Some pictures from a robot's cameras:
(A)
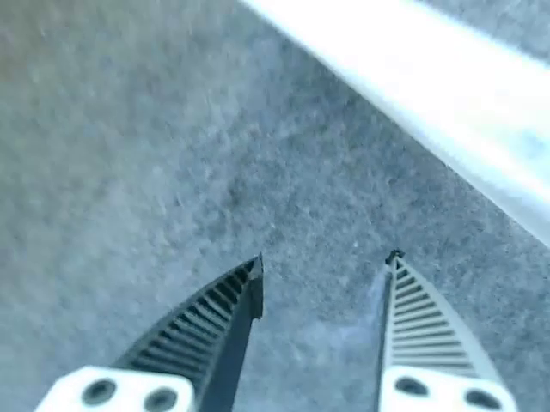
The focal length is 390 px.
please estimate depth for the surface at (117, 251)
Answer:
263mm
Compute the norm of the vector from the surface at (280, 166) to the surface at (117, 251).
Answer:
124mm
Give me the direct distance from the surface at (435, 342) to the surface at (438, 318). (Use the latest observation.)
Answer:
8mm
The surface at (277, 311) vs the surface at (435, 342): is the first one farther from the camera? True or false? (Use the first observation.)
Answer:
true
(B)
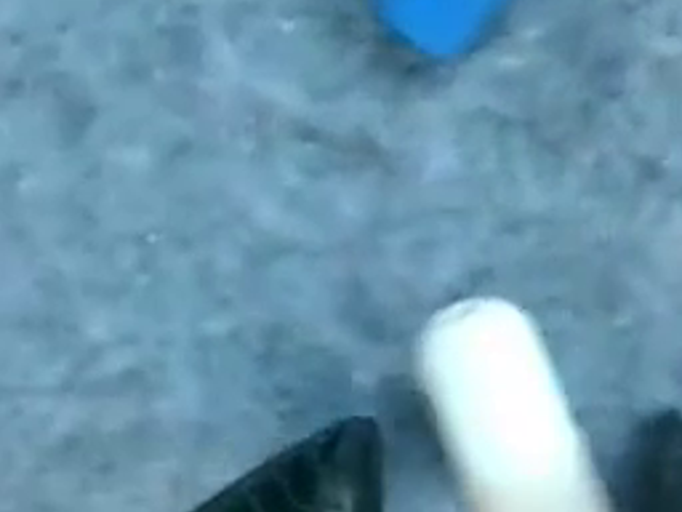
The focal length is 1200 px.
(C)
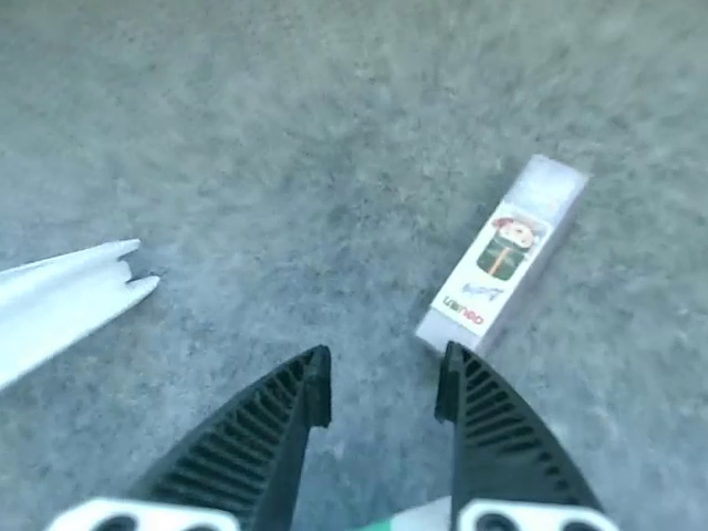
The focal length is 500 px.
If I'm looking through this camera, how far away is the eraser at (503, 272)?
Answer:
132mm
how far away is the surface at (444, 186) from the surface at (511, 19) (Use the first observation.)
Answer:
108mm
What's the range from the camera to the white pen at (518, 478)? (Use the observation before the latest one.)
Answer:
120mm
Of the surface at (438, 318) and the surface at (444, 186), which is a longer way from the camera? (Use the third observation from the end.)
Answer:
the surface at (444, 186)
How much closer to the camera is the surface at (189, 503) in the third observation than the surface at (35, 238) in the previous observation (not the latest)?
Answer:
48mm
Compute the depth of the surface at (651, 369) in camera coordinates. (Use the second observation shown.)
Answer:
125mm
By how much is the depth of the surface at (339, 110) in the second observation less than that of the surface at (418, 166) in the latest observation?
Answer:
45mm
